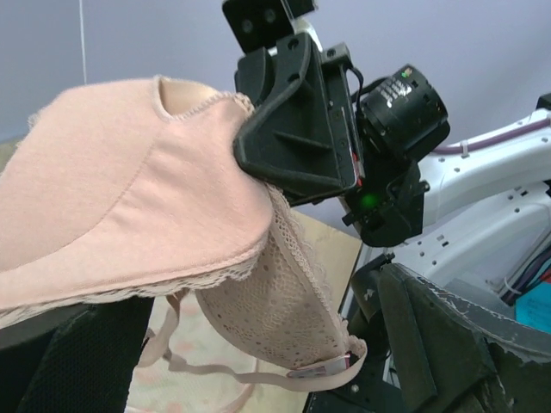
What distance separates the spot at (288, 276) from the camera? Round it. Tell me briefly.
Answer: Around 0.17 meters.
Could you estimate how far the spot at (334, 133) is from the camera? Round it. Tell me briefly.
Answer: 0.22 meters, roughly.
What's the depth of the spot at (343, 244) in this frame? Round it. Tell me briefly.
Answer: The camera is 0.73 meters from the spot at (343, 244).
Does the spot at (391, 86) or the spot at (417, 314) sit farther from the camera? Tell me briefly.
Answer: It's the spot at (391, 86).
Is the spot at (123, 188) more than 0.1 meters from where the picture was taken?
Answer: Yes.
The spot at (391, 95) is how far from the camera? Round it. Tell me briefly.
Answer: About 0.28 meters.
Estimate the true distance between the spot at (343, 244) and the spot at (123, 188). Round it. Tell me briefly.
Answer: 0.63 meters
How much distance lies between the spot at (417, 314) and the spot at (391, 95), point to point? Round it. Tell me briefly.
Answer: Approximately 0.22 meters.
